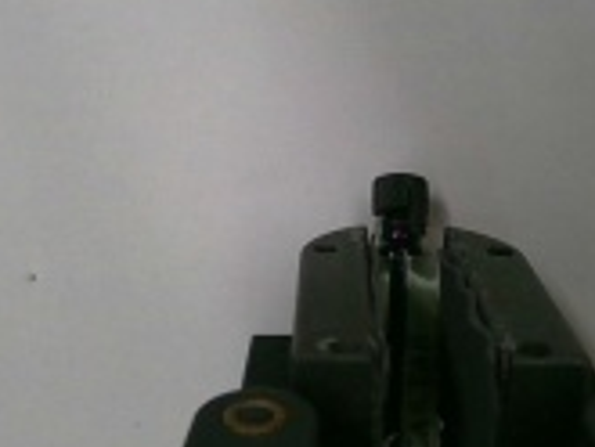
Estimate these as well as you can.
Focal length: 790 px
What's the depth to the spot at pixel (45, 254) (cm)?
Approximately 12.0 cm.
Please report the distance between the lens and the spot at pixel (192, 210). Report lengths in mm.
That's 121 mm.
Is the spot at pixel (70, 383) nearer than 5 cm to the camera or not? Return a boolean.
False
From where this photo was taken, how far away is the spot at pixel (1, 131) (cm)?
Around 12.7 cm.
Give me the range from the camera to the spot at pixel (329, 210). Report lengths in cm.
Roughly 11.9 cm.
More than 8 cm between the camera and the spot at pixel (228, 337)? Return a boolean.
True
